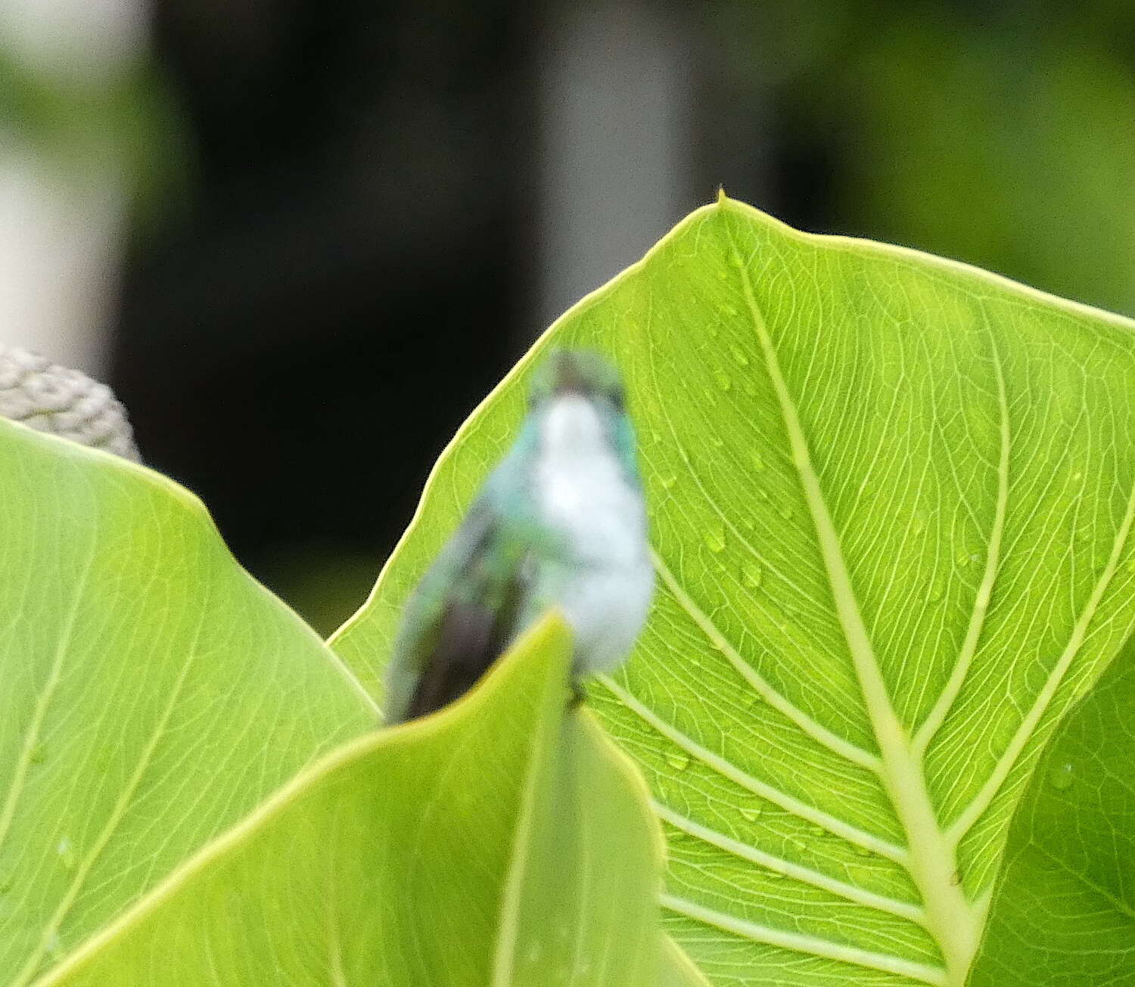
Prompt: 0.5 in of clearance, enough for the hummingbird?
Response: no

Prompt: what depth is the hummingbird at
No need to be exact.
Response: around 14 in

